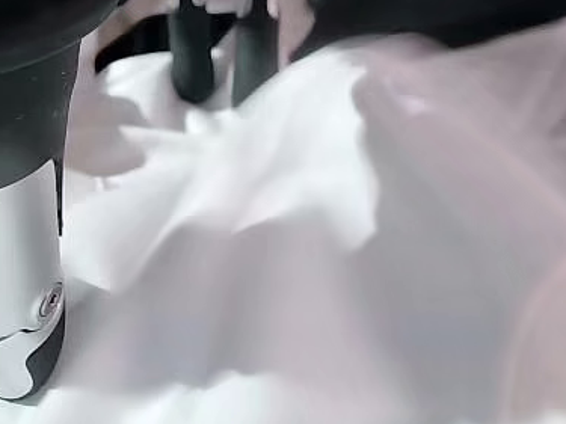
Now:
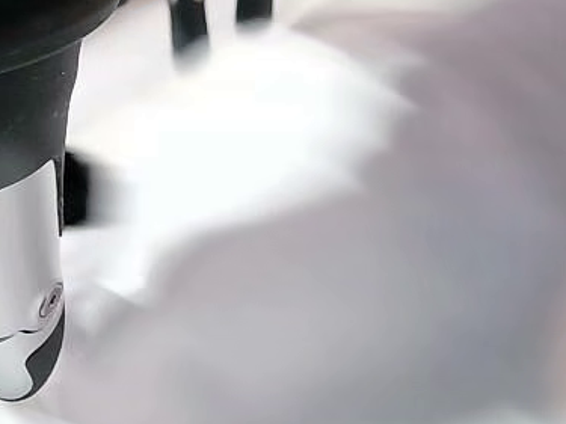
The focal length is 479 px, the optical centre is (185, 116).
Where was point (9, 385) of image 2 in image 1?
on the gripper
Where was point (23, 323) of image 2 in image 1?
on the gripper
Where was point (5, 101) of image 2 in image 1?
on the gripper
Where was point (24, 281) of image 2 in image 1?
on the gripper
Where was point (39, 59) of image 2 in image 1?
on the gripper
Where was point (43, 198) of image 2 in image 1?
on the gripper
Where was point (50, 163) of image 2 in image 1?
on the gripper
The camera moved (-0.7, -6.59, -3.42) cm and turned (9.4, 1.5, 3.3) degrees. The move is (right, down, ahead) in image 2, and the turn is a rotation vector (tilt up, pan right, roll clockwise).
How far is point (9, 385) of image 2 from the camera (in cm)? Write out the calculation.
Match in image 1: it moves with the camera, so can't triangulate
Depth ≈ 9.8 cm
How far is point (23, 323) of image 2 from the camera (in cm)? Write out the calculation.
Match in image 1: it moves with the camera, so can't triangulate
Depth ≈ 9.1 cm
